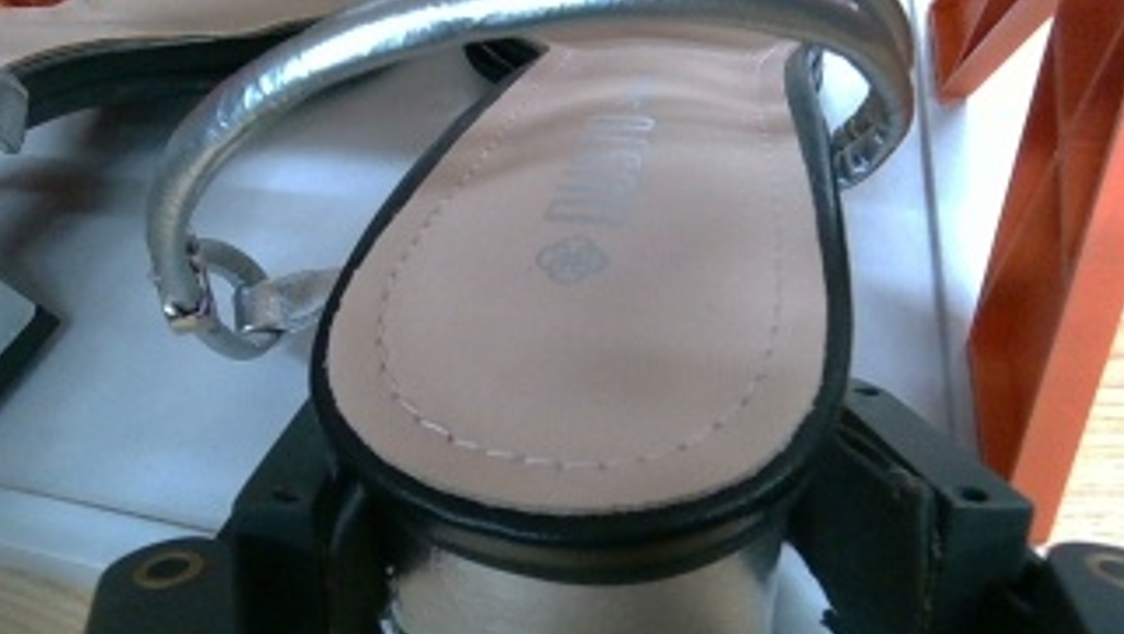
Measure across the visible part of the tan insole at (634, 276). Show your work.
Real size ≈ 4.6 cm
Endpoints: (351, 276), (821, 276)
Apparent size = 821 - 351 = 470 px
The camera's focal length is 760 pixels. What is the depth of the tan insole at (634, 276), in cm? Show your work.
Distance = focal length * real size / apparent size = 760 * 4.6 / 470 = 7.4 cm
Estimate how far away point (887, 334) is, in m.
0.13
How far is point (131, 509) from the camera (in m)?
0.12
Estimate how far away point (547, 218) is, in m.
0.08
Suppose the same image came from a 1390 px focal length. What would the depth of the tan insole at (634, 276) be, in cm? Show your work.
Distance = focal length * real size / apparent size = 1390 * 4.6 / 470 = 13.6 cm
